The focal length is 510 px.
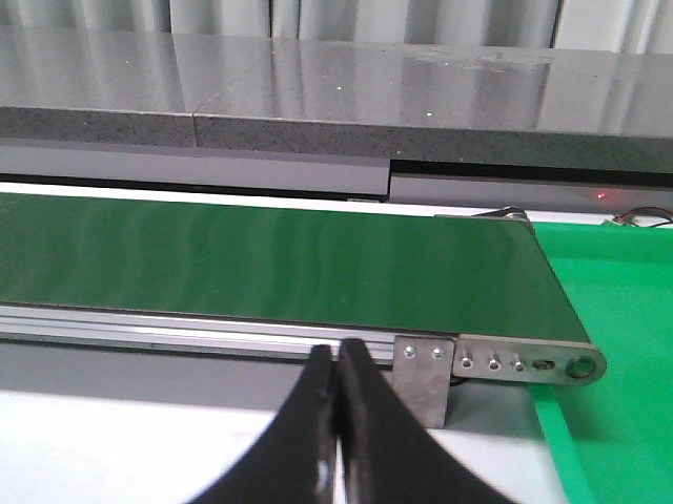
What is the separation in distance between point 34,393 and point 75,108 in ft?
1.105

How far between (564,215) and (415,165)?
0.169 metres

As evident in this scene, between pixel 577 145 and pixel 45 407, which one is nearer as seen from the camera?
pixel 45 407

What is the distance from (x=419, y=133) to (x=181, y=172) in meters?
0.271

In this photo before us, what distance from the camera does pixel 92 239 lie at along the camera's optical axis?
0.374m

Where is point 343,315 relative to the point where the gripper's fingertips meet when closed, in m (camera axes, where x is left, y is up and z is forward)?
(-0.001, -0.012, 0.184)

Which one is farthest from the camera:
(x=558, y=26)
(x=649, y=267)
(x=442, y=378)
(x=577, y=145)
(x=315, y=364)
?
(x=558, y=26)

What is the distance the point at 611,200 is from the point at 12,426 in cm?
57.1

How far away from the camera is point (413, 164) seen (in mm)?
567

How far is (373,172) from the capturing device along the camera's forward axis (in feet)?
1.872

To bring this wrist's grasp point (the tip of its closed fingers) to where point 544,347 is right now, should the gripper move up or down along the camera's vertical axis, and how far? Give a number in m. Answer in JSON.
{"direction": "down", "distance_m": 0.025}

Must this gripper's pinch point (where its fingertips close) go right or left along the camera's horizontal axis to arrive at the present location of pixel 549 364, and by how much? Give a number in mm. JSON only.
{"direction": "right", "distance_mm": 113}

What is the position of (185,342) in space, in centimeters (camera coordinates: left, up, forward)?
(9.2, -6.1, 30.8)

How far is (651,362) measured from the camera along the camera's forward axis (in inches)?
13.98

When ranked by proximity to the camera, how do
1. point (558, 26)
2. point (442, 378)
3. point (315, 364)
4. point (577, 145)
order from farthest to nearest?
point (558, 26)
point (577, 145)
point (442, 378)
point (315, 364)

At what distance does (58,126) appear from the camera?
56.3cm

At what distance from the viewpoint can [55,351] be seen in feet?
1.221

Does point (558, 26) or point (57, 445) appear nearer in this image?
point (57, 445)

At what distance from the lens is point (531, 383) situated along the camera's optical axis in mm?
298

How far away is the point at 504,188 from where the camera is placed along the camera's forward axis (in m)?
0.567

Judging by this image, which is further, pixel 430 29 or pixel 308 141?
pixel 430 29

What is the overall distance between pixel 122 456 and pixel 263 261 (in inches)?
5.56

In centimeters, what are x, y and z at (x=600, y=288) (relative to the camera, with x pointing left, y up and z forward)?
(-22.0, -4.0, 43.8)

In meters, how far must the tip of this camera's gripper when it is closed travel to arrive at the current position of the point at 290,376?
0.246

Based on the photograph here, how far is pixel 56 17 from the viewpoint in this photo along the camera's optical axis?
1.009 metres

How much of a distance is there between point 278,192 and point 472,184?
0.220 m

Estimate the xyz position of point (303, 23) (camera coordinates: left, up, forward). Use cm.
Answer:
(7.0, 41.0, 97.4)
